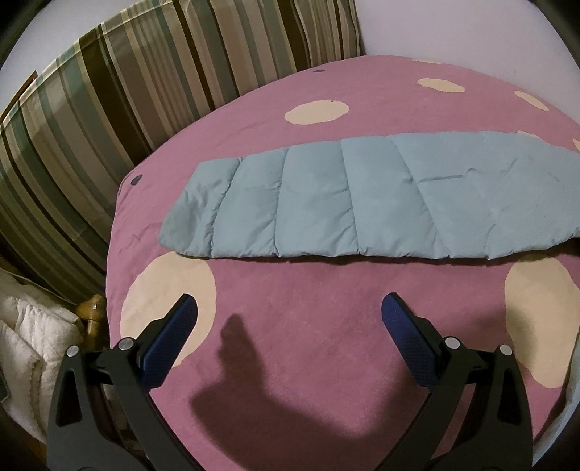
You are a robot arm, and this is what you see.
(1) Not the pixel distance, the real one: how far is the pale blue quilted puffer jacket at [362, 210] from the spot at pixel [140, 199]? A rough figure will do.
Solution: 0.30 metres
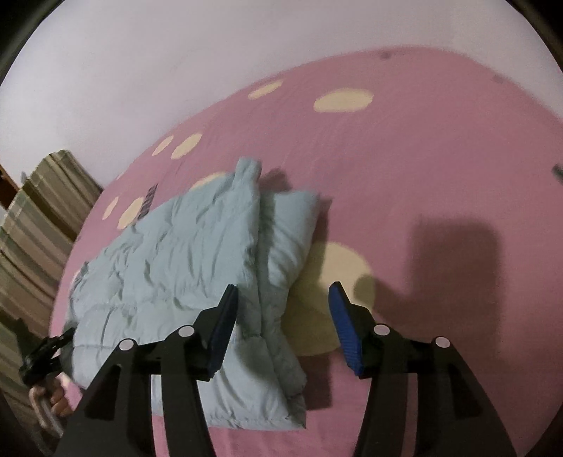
(2) Not the pixel distance, the real one: how far is the spot at pixel [269, 308] from the pale blue padded jacket at [183, 253]? A rough figure will do.
Solution: 0.11 metres
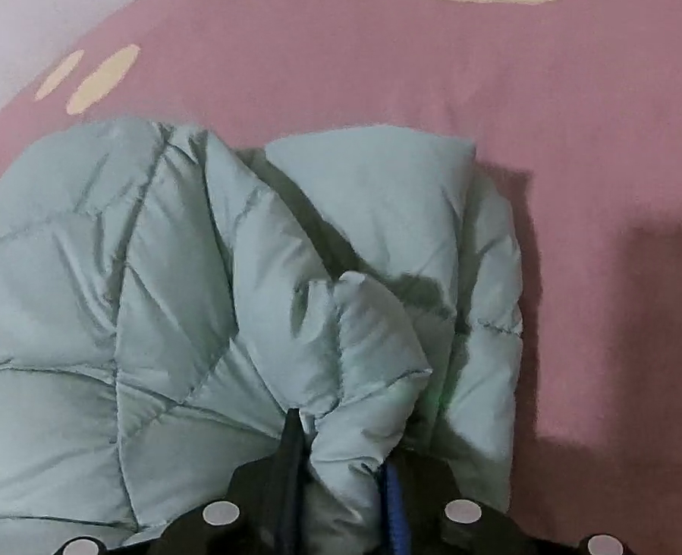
(3) Not the pixel distance, the real one: how far is the pale blue puffer jacket at [155, 317] from the spot at pixel [410, 430]? A rough figure will do.
Solution: 0.07 metres
